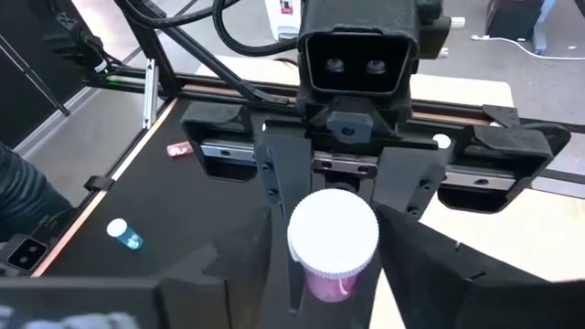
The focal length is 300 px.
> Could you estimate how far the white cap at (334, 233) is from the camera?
8.6 cm.
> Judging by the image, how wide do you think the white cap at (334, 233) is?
2.6 cm.
